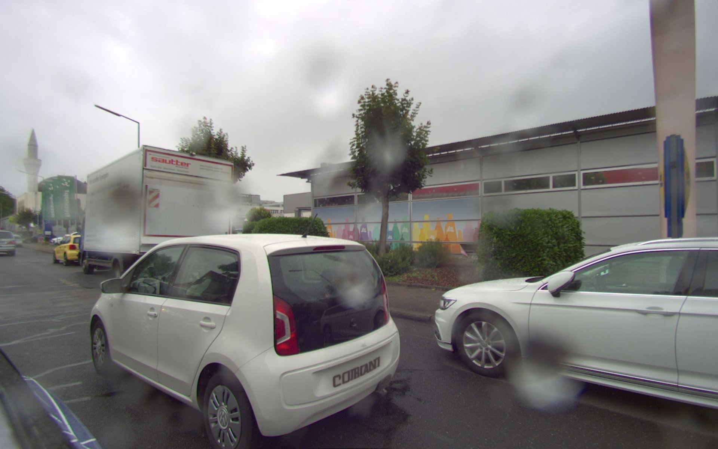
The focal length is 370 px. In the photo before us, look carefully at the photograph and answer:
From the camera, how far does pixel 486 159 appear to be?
53.1 feet

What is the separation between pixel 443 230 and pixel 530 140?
17.4 ft

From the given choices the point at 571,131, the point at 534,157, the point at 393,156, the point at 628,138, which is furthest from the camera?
the point at 534,157

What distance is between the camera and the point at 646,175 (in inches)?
490

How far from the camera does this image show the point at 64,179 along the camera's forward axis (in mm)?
34647

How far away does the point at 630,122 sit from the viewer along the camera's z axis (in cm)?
1253

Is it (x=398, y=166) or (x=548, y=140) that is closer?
(x=398, y=166)

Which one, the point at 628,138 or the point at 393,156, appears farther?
the point at 628,138

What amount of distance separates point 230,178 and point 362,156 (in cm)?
433

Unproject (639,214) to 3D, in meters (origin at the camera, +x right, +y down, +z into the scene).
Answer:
(9.63, -0.28, 12.55)

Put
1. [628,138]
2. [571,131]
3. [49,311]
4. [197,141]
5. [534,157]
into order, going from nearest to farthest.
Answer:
[49,311]
[628,138]
[571,131]
[534,157]
[197,141]

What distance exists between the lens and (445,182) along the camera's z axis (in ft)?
57.3

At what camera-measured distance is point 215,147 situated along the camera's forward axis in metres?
20.4

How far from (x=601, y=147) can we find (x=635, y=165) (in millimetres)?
1223

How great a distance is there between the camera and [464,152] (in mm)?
16616

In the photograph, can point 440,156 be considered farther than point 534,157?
Yes

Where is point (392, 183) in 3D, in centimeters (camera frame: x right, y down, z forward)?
(134, -134, 1293)

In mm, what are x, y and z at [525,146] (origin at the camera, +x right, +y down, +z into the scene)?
(6951, -2997, 15054)

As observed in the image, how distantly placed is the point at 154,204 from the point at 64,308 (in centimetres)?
323

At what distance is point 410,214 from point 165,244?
1632 cm

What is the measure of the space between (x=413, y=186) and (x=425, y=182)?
2.07 ft

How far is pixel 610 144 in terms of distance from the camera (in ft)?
43.0

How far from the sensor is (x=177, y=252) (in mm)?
3136
